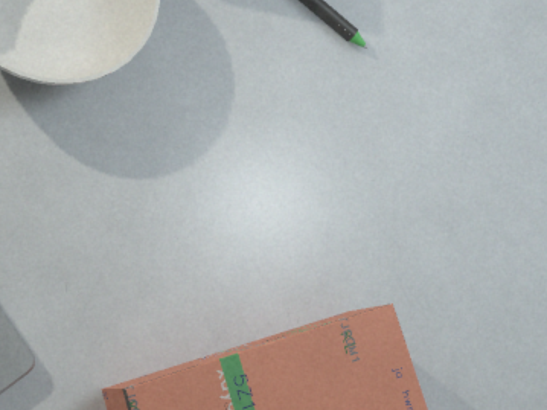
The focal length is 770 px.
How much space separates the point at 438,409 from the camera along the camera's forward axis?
0.644 metres

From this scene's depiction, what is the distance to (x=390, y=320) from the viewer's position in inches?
22.53

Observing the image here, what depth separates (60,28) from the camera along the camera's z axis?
56.6 cm

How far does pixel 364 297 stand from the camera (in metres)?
0.637

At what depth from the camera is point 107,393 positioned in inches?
20.21

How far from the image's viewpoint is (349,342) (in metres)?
0.554

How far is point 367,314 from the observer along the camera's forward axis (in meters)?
0.565

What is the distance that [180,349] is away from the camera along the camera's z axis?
55.8 cm
